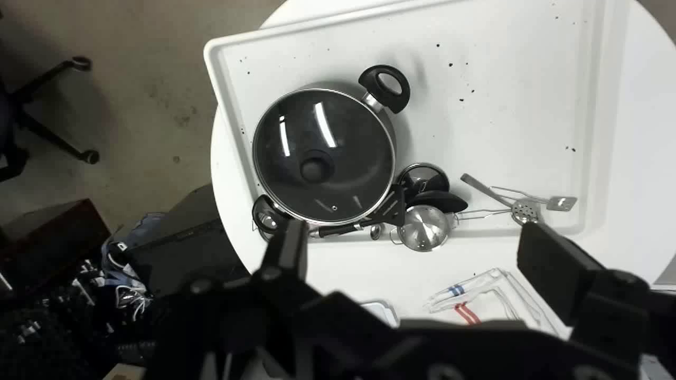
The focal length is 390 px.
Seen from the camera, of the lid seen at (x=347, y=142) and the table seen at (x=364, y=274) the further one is the table.
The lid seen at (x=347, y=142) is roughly 25 cm across.
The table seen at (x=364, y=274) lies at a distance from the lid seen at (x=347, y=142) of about 36 cm.
